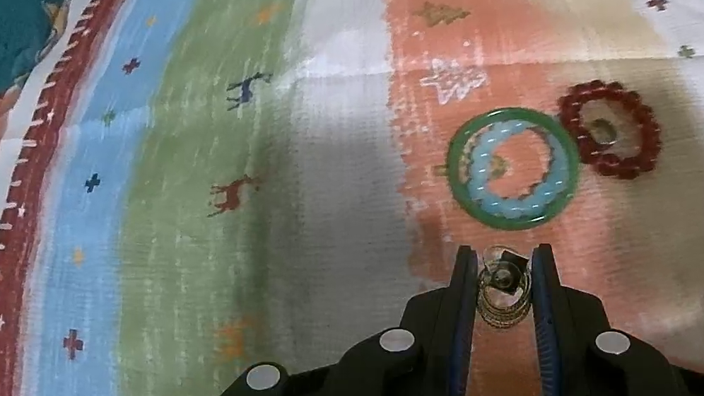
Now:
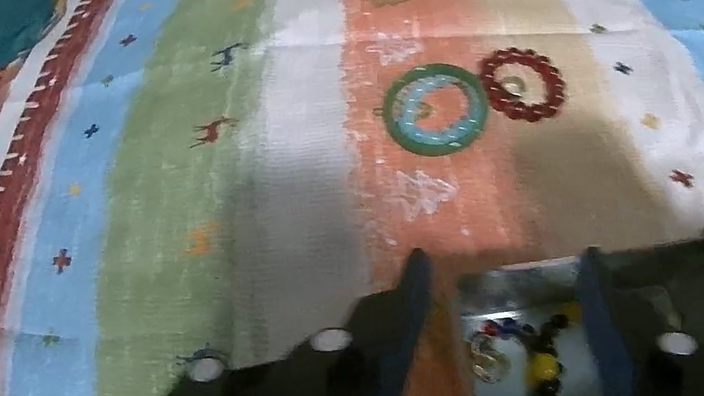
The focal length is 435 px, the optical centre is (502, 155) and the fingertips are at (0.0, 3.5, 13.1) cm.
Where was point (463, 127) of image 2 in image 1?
[548, 192]
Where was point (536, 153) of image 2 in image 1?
[636, 221]
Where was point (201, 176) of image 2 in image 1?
[224, 256]
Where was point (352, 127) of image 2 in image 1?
[409, 192]
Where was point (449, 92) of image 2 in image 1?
[526, 141]
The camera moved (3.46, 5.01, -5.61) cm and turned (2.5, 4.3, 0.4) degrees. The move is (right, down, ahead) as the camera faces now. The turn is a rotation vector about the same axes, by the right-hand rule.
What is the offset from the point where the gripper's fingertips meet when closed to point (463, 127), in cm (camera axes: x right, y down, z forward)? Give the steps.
In image 1: (548, 192)
Lens distortion: small
Corrected for the turn = (548, 192) rotated by (-2.5, -4.3, -0.4) degrees = (516, 211)
Parallax in y = 211 − 127 = 84 px
Pixels from centre = 211 − 155 = 56 px
Depth = (focal length × move down − pixels from centre × move ahead) ÷ parallax = (435 × 5.01 − 56 × (-5.61)) ÷ 84 = (2179.35 − (-314.16)) ÷ 84 = 2493.51 ÷ 84 = 29.7 cm
Right of the camera = (x − centre x) × depth ÷ focal length = (463 − 502) × 29.7 ÷ 435 = -2.7 cm
Down from the camera = (y − centre y) × depth ÷ focal length = (127 − 155) × 29.7 ÷ 435 = -1.9 cm
Offset = (right, down, depth) − fingertips = (-2.7, -1.9, 29.7) − (0.0, 3.5, 13.1) = (-2.7, -5.4, 16.6) cm
Between the fingers? no
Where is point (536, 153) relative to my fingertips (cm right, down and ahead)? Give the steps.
In image 1: (636, 221)
Lens distortion: small
Corrected for the turn = (636, 221) rotated by (-2.5, -4.3, -0.4) degrees = (602, 238)
Parallax in y = 238 − 153 = 85 px
Pixels from centre = 238 − 155 = 83 px
Depth = (focal length × move down − pixels from centre × move ahead) ÷ parallax = (435 × 5.01 − 83 × (-5.61)) ÷ 85 = (2179.35 − (-465.63)) ÷ 85 = 2644.98 ÷ 85 = 31.1 cm
Right of the camera = (x − centre x) × depth ÷ focal length = (536 − 502) × 31.1 ÷ 435 = 2.4 cm
Down from the camera = (y − centre y) × depth ÷ focal length = (153 − 155) × 31.1 ÷ 435 = -0.1 cm
Offset = (right, down, depth) − fingertips = (2.4, -0.1, 31.1) − (0.0, 3.5, 13.1) = (2.4, -3.6, 18.0) cm
Between the fingers? no
